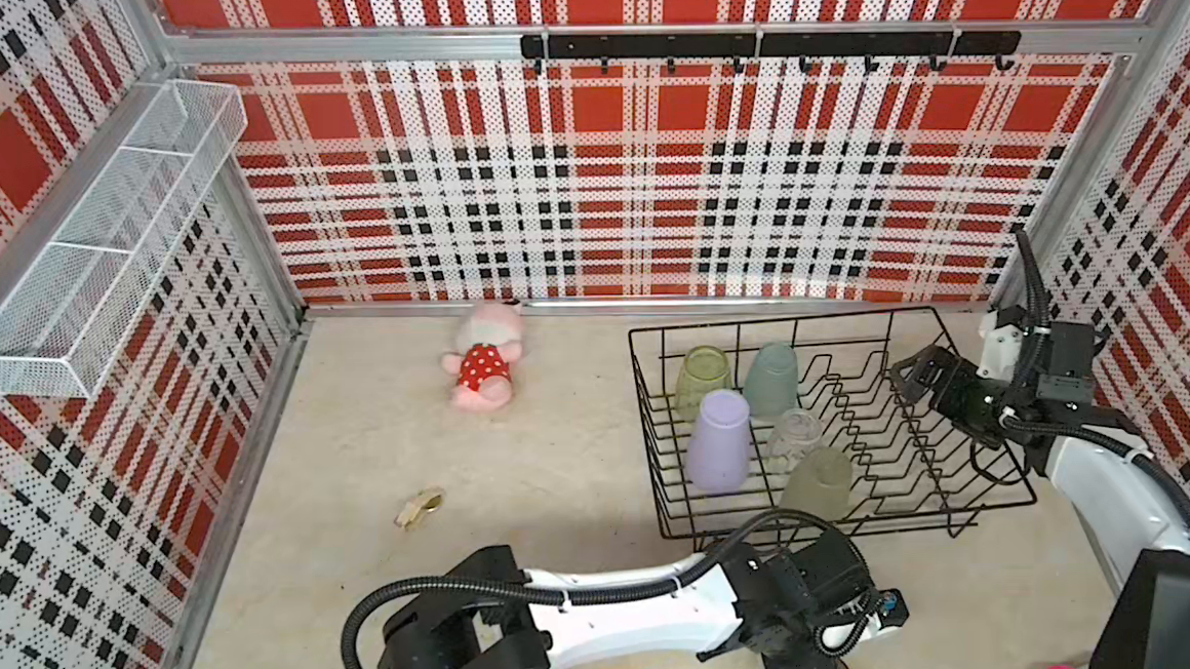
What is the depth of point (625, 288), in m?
1.284
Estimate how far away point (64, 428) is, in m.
0.772
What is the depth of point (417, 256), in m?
1.211
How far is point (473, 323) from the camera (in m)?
1.110
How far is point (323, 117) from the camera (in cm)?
100.6
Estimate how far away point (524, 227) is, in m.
1.180
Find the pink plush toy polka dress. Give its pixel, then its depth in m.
(487, 337), 1.107 m
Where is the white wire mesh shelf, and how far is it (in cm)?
(104, 264), 75.5 cm
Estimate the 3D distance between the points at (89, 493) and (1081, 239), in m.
1.308
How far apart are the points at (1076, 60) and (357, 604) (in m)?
1.039
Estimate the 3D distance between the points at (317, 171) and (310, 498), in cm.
46.6
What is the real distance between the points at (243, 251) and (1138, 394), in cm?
125.8
